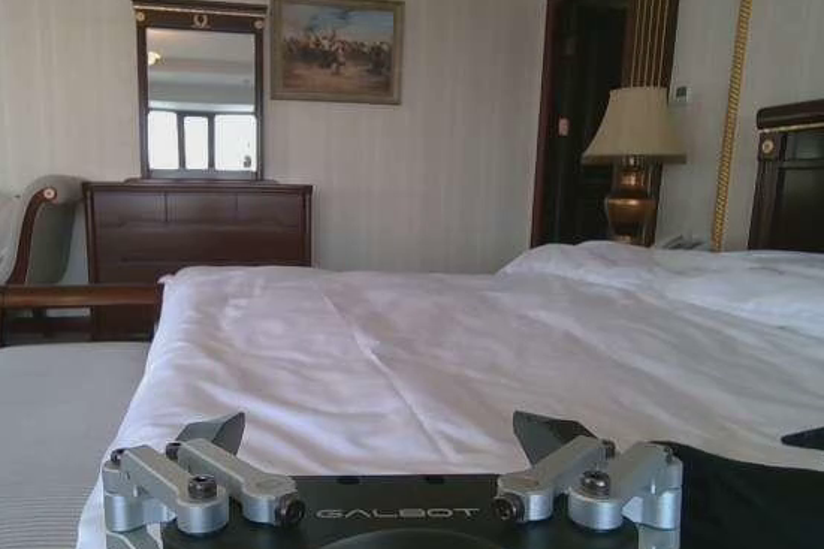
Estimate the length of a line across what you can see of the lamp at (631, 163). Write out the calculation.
Actual size ≈ 59.2 cm
Opposite edges: (608, 220), (662, 88)
Size in pixels = √((662 - 608)² + (220 - 88)²) = 143 px
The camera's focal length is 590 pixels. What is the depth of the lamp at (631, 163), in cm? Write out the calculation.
Distance from the camera = focal length · actual size / size in pixels = 590 · 59.2 / 143 = 244.3 cm
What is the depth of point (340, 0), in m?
3.470
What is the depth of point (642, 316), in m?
1.129
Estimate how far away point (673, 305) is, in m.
1.239
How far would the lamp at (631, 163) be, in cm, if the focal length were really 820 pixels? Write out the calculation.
Distance from the camera = focal length · actual size / size in pixels = 820 · 59.2 / 143 = 339.5 cm
